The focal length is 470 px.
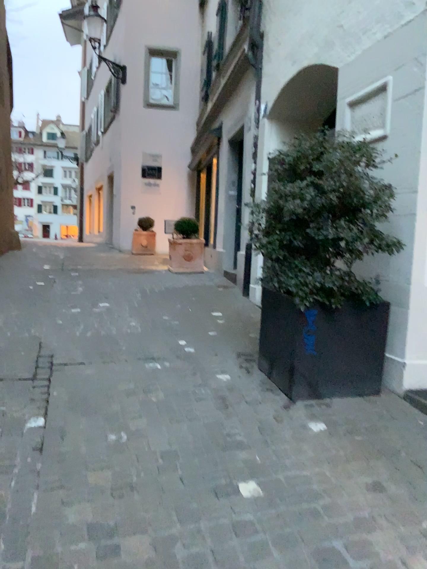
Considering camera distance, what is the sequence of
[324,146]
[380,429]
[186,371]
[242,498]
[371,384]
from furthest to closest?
1. [186,371]
2. [371,384]
3. [324,146]
4. [380,429]
5. [242,498]

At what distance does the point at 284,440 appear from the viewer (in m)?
2.34

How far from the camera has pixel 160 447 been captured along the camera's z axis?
7.36ft

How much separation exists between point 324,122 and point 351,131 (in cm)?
32

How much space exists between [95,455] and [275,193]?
178cm

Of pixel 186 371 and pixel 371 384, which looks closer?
pixel 371 384

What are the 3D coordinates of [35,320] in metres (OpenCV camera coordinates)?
(-1.57, 0.37, 4.17)

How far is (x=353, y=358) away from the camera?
2.90 meters

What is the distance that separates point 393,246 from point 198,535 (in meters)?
1.89

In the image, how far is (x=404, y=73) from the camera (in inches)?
116

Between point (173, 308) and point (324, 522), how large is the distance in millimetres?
3219

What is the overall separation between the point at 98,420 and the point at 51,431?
9.4 inches

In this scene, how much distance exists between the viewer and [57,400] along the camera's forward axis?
2.71 meters

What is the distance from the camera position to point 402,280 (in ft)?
9.29

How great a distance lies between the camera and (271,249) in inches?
116

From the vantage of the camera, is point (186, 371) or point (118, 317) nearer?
point (186, 371)

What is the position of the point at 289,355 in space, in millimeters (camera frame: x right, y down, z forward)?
(467, 473, 2883)

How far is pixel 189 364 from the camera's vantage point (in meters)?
3.36

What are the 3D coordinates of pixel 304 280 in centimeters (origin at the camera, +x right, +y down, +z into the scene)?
(54, 1, 275)

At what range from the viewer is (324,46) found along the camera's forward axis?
3984mm

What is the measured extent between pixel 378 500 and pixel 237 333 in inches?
92.1

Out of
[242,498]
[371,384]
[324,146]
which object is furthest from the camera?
[371,384]
